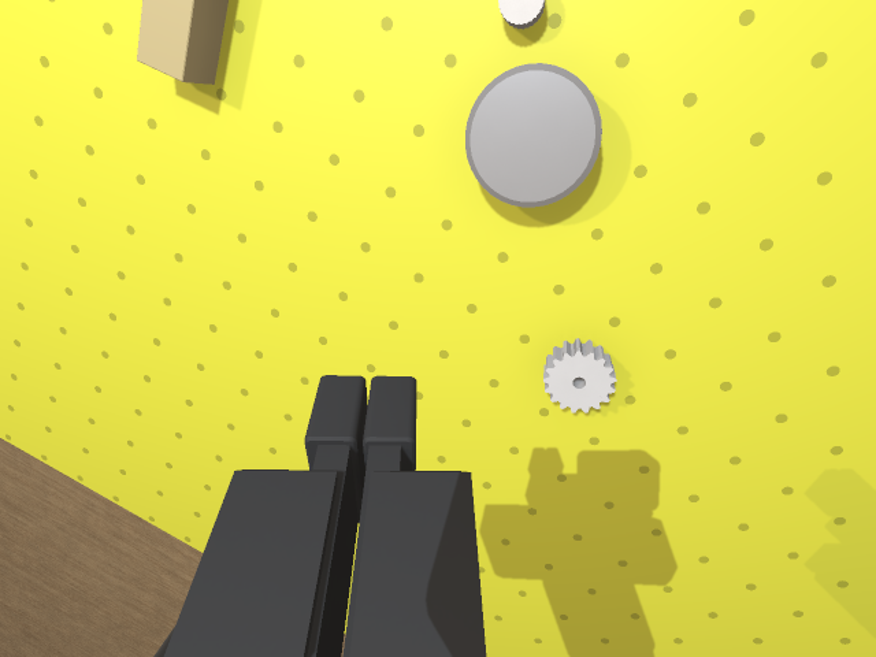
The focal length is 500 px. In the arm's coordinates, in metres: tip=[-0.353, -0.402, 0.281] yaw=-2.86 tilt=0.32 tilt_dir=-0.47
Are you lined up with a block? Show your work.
Block: pixel (182, 37)
Where the gripper would land: (506, 197)
Offset right in the picture: about -0.220 m
Offset up in the picture: about 0.096 m
Picture right, in the arm's axes = (cos(yaw), sin(yaw)) = (cos(-2.86), sin(-2.86)) = (-0.961, -0.278)
Picture up, in the arm's axes = (-sin(yaw), cos(yaw)) = (0.278, -0.961)
Move = offset right * picture right + offset up * picture up = -0.220 * (-0.961, -0.278) + 0.096 * (0.278, -0.961) = (0.238, -0.031) m
New position = tip + move = (-0.353, -0.402) + (0.238, -0.031) = (-0.115, -0.433) m
Distance to move = sqrt(0.238^2 + (-0.031)^2) = 0.240 m
Lined up (within 0.02 m)? 0.240 >= 0.02, so no
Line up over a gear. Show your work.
Gear: pixel (579, 375)
Where the gripper would land: (506, 197)
Offset right in the picture: about 0.068 m
Offset up in the picture: about -0.125 m
Picture right, in the arm's axes = (cos(yaw), sin(yaw)) = (cos(-2.86), sin(-2.86)) = (-0.961, -0.278)
Picture up, in the arm's axes = (-sin(yaw), cos(yaw)) = (0.278, -0.961)
Move = offset right * picture right + offset up * picture up = 0.068 * (-0.961, -0.278) + (-0.125) * (0.278, -0.961) = (-0.100, 0.101) m
New position = tip + move = (-0.353, -0.402) + (-0.100, 0.101) = (-0.453, -0.301) m
Distance to move = sqrt((-0.100)^2 + 0.101^2) = 0.142 m
Lined up already (within 0.02 m)? 0.142 >= 0.02, so no
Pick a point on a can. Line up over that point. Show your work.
Can: pixel (533, 134)
Where the gripper would land: (506, 197)
Offset right in the picture: about 0.016 m
Offset up in the picture: about 0.044 m
Picture right, in the arm's axes = (cos(yaw), sin(yaw)) = (cos(-2.86), sin(-2.86)) = (-0.961, -0.278)
Picture up, in the arm's axes = (-sin(yaw), cos(yaw)) = (0.278, -0.961)
Move = offset right * picture right + offset up * picture up = 0.016 * (-0.961, -0.278) + 0.044 * (0.278, -0.961) = (-0.003, -0.047) m
New position = tip + move = (-0.353, -0.402) + (-0.003, -0.047) = (-0.356, -0.449) m
Distance to move = sqrt((-0.003)^2 + (-0.047)^2) = 0.047 m
Lined up already (within 0.02 m)? 0.047 >= 0.02, so no
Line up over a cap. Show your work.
Cap: pixel (522, 11)
Where the gripper would land: (506, 197)
Offset right in the picture: about 0.001 m
Offset up in the picture: about 0.112 m
Picture right, in the arm's axes = (cos(yaw), sin(yaw)) = (cos(-2.86), sin(-2.86)) = (-0.961, -0.278)
Picture up, in the arm's axes = (-sin(yaw), cos(yaw)) = (0.278, -0.961)
Move = offset right * picture right + offset up * picture up = 0.001 * (-0.961, -0.278) + 0.112 * (0.278, -0.961) = (0.030, -0.108) m
New position = tip + move = (-0.353, -0.402) + (0.030, -0.108) = (-0.323, -0.510) m
Distance to move = sqrt(0.030^2 + (-0.108)^2) = 0.112 m
Lined up already (within 0.02 m)? 0.112 >= 0.02, so no
